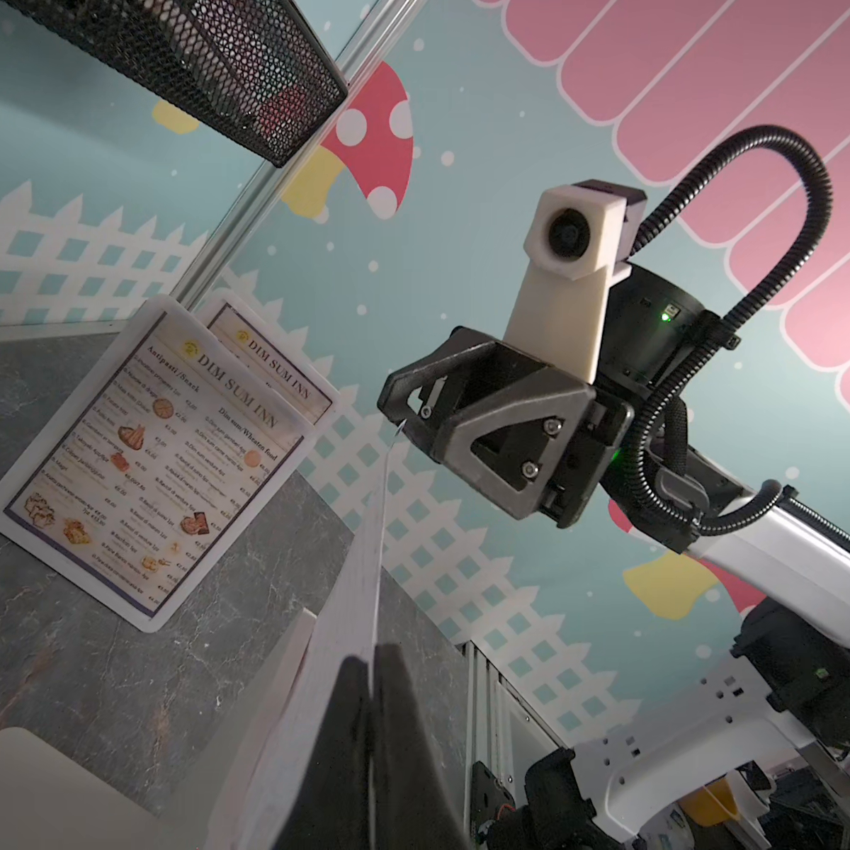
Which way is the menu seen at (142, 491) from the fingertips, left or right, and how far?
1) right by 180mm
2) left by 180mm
2)
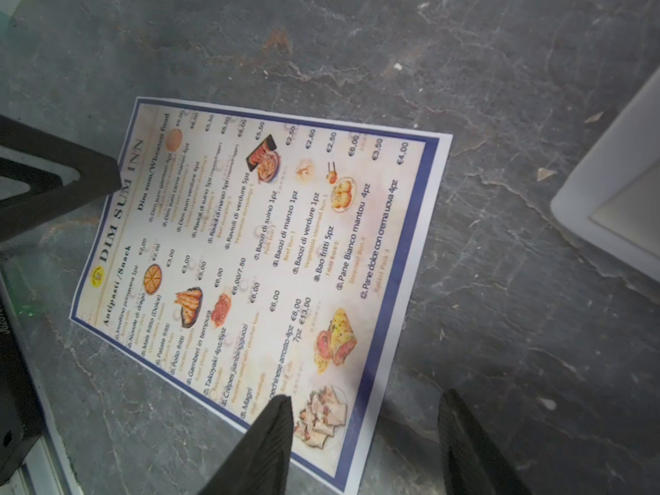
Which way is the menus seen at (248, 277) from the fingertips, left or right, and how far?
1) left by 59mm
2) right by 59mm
1)
